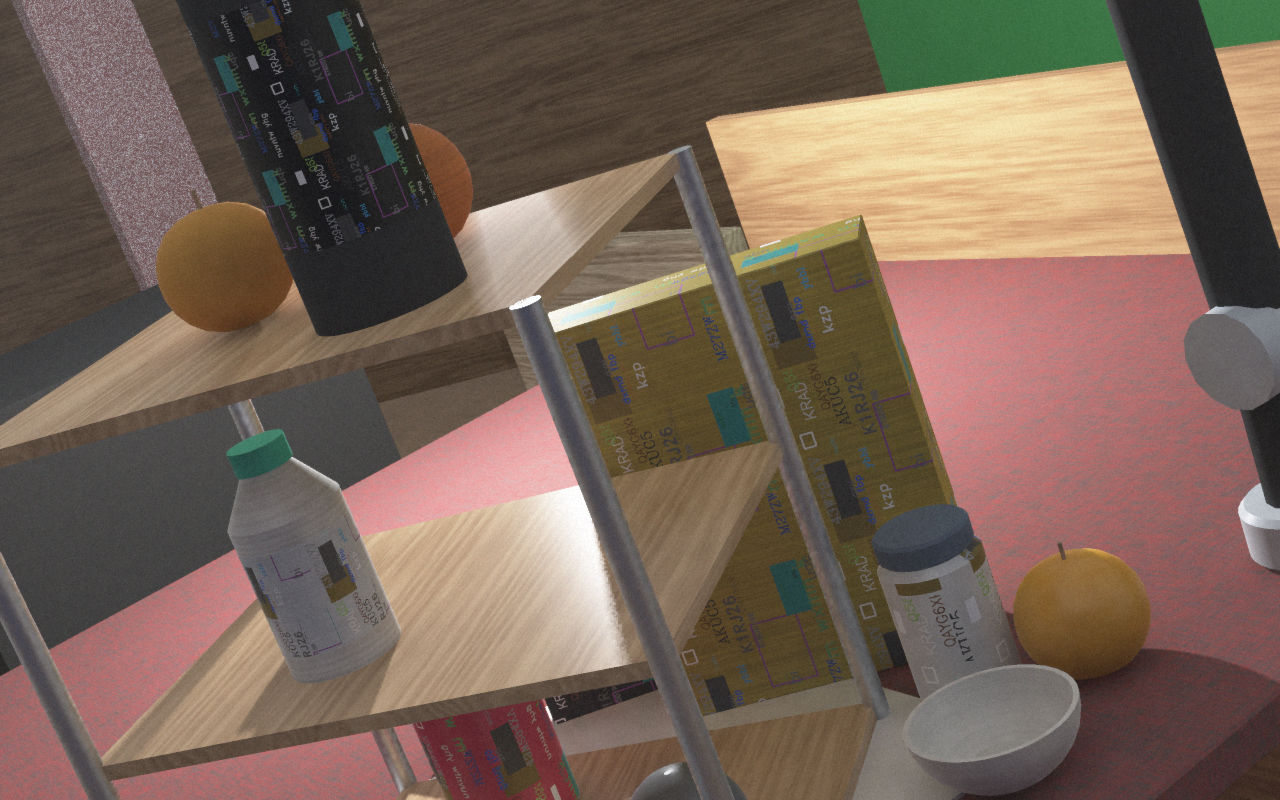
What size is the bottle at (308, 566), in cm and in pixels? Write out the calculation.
True size ≈ 12.8 cm
Endpoints: (251, 437), (355, 670)
Size in the image = √((355 − 251)² + (670 − 437)²) = 255 px
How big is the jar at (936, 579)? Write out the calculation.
True size ≈ 9.6 cm
Endpoints: (913, 510), (969, 674)
Size in the image = √((969 − 913)² + (674 − 510)²) = 173 px
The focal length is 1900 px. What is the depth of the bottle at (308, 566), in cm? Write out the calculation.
Depth = focal length × true size / size in the image = 1900 × 12.8 / 255 = 95.4 cm
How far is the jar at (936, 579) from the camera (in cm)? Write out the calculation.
Depth = focal length × true size / size in the image = 1900 × 9.6 / 173 = 105.4 cm
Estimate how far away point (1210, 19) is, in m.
2.500
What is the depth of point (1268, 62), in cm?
155.8
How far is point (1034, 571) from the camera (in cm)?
106.2
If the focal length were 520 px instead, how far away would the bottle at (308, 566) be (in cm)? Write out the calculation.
Depth = focal length × true size / size in the image = 520 × 12.8 / 255 = 26.1 cm
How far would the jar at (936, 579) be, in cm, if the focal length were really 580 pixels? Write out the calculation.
Depth = focal length × true size / size in the image = 580 × 9.6 / 173 = 32.2 cm
